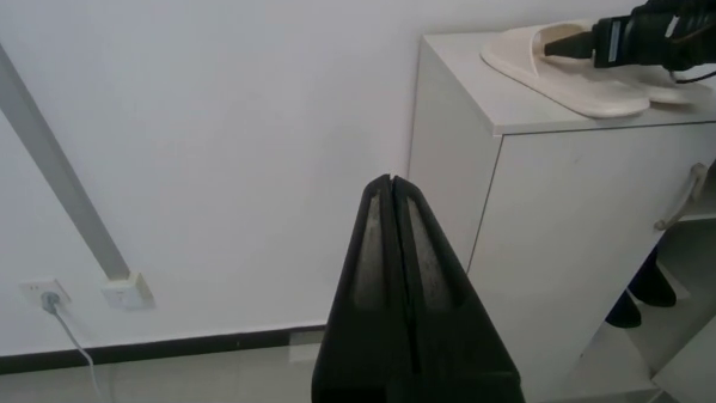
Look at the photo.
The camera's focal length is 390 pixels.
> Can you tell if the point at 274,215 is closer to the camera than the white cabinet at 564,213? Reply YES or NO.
NO
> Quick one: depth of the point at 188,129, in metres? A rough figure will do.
~0.70 metres
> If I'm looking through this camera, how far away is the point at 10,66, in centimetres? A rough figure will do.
~60 centimetres
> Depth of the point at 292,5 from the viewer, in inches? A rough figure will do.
~23 inches
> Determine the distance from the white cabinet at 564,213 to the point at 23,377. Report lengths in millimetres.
~1403 millimetres
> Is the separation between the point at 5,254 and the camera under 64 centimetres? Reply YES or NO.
NO
